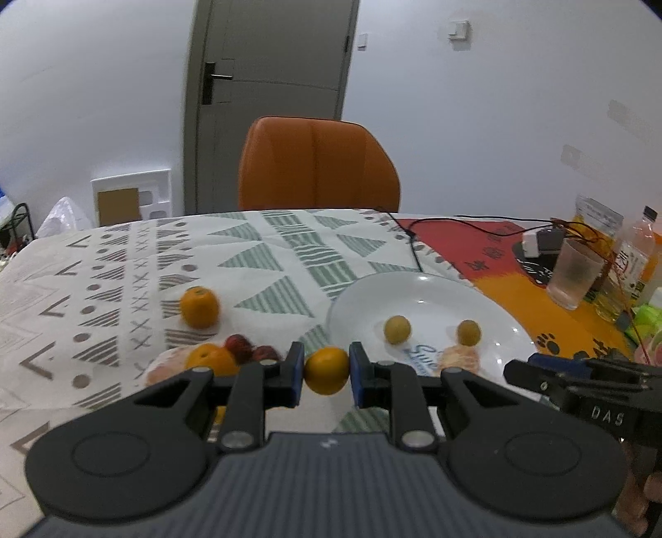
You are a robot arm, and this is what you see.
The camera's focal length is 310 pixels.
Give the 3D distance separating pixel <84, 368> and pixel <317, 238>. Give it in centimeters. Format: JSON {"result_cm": 34.7}
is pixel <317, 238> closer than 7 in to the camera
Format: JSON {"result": false}
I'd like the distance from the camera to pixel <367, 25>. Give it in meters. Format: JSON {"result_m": 1.243}
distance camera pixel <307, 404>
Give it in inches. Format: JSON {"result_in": 8.5}
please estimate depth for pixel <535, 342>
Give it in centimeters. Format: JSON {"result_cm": 32.0}
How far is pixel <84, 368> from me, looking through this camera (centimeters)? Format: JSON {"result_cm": 19.3}
